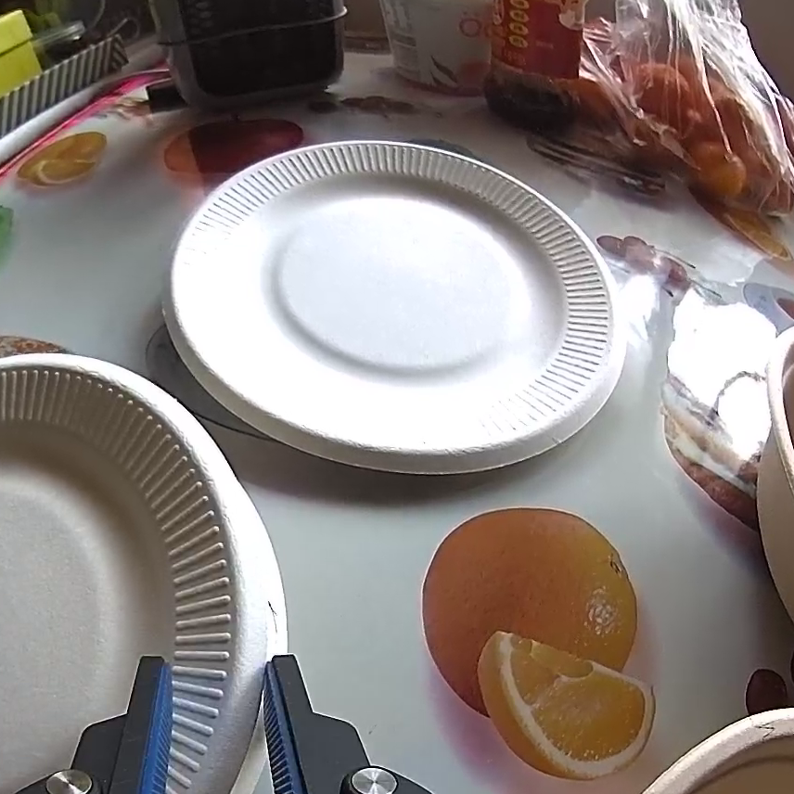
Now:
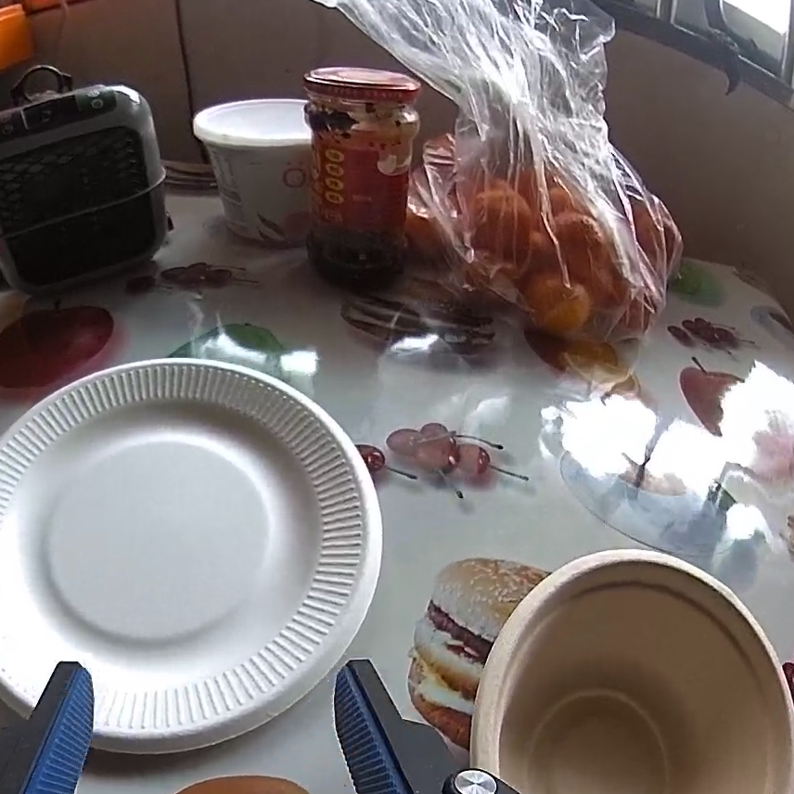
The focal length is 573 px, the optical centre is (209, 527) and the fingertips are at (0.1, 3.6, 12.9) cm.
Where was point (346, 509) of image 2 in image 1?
[586, 274]
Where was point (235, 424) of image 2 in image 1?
[461, 199]
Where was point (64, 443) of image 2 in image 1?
[286, 199]
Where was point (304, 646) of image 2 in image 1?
[571, 387]
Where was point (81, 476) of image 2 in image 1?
[308, 227]
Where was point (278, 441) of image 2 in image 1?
[507, 216]
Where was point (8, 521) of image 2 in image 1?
[230, 261]
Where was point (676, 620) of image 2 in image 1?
out of view
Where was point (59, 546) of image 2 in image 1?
[293, 283]
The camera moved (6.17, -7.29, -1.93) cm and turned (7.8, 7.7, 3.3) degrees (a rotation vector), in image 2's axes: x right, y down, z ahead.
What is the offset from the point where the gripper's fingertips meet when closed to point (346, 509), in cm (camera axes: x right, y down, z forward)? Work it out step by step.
In image 1: (586, 274)
Lens distortion: too large to triangulate
Depth by eye ~ 21.9 cm
Right of the camera ~ 5.4 cm
Down from the camera ~ -0.7 cm
Offset = (right, down, depth) - fingertips = (5.4, -0.7, 21.9) - (0.1, 3.6, 12.9) = (5.3, -4.3, 9.0) cm
Would closing now pinch that exact spot? no
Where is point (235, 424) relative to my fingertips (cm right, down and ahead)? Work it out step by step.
In image 1: (461, 199)
Lens distortion: too large to triangulate
Depth by eye ~ 25.2 cm
Right of the camera = (x - centre x) * depth / focal length = (235 - 209) * 25.2 / 573 = 1.1 cm
Down from the camera = (y - centre y) * depth / focal length = (424 - 527) * 25.2 / 573 = -4.5 cm
Offset = (right, down, depth) - fingertips = (1.1, -4.5, 25.2) - (0.1, 3.6, 12.9) = (1.0, -8.1, 12.3) cm
Would closing now pinch that exact spot? no
